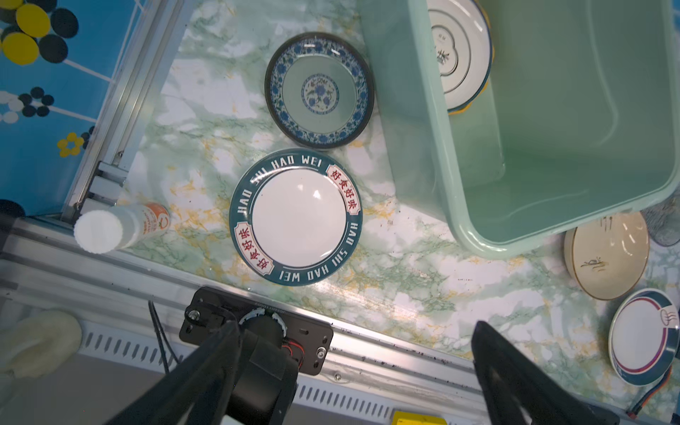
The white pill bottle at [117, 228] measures 0.04 m across.
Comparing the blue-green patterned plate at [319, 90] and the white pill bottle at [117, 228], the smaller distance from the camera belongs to the white pill bottle.
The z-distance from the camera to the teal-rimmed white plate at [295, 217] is 0.35 m.
